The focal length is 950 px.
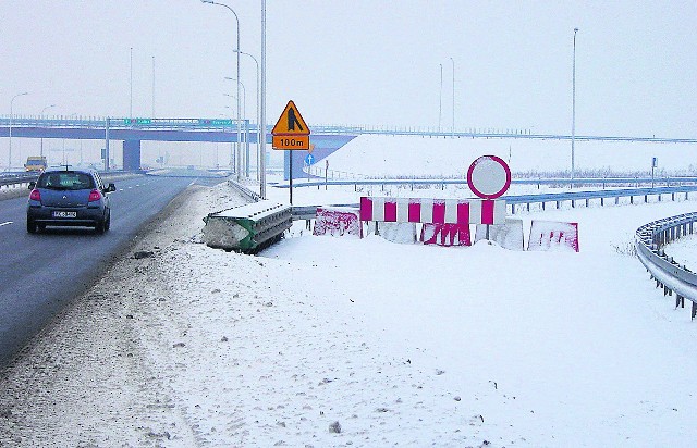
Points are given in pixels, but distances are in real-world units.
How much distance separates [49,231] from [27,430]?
662 inches

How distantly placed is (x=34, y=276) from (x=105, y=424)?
26.4ft

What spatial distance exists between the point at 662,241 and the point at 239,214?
39.2ft

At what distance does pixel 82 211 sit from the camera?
2155 cm

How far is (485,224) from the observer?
18.5 meters

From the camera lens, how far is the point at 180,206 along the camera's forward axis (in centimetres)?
3600

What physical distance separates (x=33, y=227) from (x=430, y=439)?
1733 cm

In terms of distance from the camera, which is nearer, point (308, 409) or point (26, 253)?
point (308, 409)

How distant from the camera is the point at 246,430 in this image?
20.9 ft

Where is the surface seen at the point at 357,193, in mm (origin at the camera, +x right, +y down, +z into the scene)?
(533, -1786, 54406)

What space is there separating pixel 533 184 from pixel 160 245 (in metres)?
47.7

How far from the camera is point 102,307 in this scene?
11312 mm

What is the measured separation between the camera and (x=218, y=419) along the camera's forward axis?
21.9 feet

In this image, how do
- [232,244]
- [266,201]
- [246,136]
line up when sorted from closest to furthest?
[232,244]
[266,201]
[246,136]

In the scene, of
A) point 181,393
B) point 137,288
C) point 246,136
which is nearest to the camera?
point 181,393

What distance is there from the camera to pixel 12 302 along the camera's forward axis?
11.6 meters

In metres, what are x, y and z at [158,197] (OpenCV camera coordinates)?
(-8.89, -1.25, 44.22)

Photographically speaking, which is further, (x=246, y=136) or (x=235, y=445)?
(x=246, y=136)

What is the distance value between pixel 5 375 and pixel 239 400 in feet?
7.07

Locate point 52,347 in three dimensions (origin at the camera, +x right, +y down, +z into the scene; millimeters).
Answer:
(-2820, 1179, 9016)

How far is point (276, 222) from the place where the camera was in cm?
1867

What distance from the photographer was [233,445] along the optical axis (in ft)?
19.9

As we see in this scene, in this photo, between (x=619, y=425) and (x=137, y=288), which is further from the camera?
(x=137, y=288)
